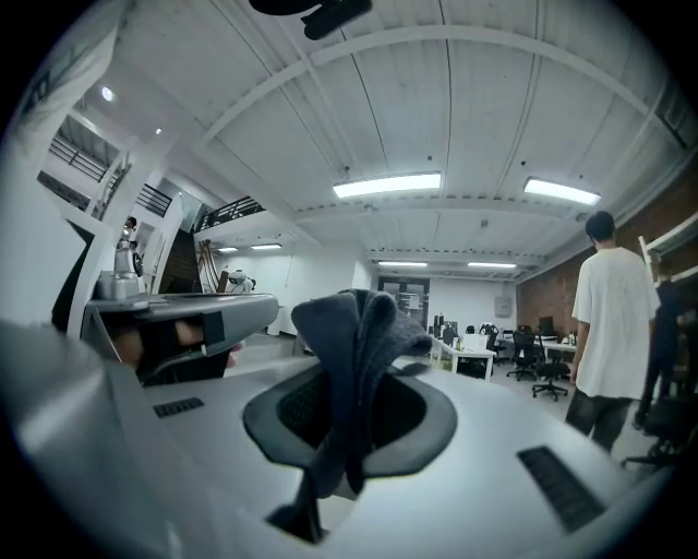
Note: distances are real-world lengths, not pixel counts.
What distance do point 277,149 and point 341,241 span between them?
2.618 meters

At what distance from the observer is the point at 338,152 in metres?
1.694

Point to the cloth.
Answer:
(352, 334)

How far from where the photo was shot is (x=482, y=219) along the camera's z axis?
7.746 feet

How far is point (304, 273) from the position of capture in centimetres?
420.5

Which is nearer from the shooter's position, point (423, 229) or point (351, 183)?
point (351, 183)

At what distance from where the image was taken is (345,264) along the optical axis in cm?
386.5

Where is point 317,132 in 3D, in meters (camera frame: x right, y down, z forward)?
(-0.403, -1.570, 1.447)

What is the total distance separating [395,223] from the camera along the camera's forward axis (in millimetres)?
3055

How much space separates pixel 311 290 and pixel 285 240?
1895 millimetres

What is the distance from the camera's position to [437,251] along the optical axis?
12.879 ft

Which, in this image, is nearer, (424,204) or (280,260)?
(424,204)

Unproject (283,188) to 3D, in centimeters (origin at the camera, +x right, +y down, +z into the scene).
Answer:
(-119.0, -145.0, 242.1)

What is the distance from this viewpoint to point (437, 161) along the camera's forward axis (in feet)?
5.123

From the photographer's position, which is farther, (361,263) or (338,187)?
(361,263)

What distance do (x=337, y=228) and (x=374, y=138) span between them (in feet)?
7.358

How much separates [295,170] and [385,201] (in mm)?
1428

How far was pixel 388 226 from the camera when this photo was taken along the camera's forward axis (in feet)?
10.498
